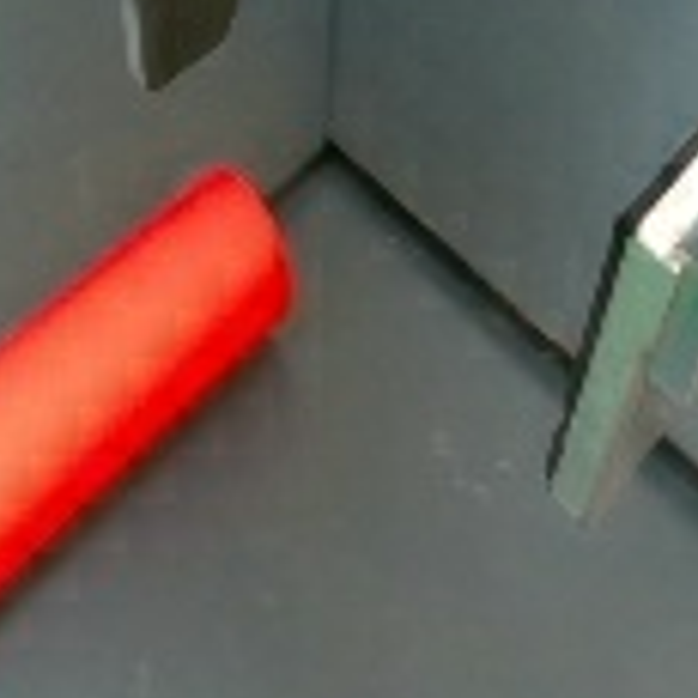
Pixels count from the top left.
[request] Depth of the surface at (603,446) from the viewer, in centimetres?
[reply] 13 centimetres.
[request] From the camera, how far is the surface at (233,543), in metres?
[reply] 0.33 metres.
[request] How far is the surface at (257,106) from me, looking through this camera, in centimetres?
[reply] 39 centimetres.
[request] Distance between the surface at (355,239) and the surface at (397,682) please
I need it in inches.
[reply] 6 inches.
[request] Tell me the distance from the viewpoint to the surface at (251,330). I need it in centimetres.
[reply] 34 centimetres.
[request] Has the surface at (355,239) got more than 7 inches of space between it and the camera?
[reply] Yes.
